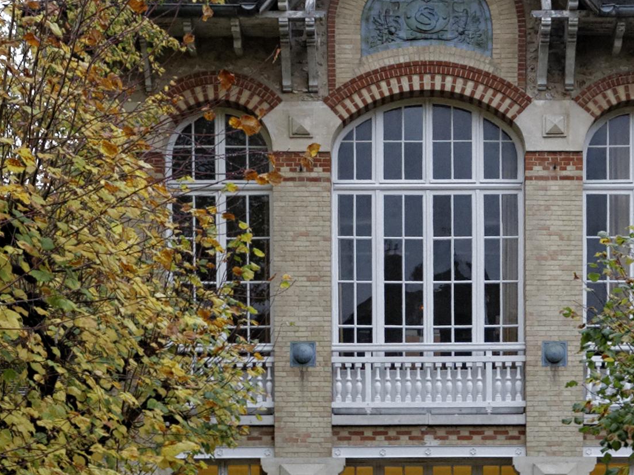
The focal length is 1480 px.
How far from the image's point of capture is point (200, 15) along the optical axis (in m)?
19.1

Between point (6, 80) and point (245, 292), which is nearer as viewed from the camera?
point (6, 80)

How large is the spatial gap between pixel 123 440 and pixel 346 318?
7.52 meters

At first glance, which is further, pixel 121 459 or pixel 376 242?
pixel 376 242

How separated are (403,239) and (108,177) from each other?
838cm

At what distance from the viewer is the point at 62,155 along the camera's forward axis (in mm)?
11279

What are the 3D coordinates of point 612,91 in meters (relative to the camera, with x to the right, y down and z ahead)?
(3.89, -1.93, 19.36)

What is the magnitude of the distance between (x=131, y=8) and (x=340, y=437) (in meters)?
8.41

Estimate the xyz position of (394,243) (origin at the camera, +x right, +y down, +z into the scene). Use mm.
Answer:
(1028, 77, 19541)

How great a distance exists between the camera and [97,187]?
1089cm

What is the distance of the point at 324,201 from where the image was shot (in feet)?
63.4

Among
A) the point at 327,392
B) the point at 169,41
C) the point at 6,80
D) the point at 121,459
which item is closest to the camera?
the point at 6,80

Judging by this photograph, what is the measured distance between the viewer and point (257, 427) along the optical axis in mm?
19188

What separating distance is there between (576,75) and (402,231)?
308 cm

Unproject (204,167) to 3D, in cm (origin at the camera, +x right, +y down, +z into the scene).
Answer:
(-149, -93, 1971)

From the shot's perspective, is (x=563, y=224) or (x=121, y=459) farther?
(x=563, y=224)

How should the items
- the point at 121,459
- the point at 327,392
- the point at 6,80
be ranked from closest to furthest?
the point at 6,80, the point at 121,459, the point at 327,392

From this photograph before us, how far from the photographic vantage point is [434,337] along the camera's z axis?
19429mm

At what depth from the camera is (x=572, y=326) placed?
19.0 metres

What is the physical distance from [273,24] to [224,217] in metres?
3.14

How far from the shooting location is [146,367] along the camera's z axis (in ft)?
43.4

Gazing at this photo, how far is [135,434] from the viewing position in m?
14.7

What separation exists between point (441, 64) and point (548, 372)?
14.0 feet
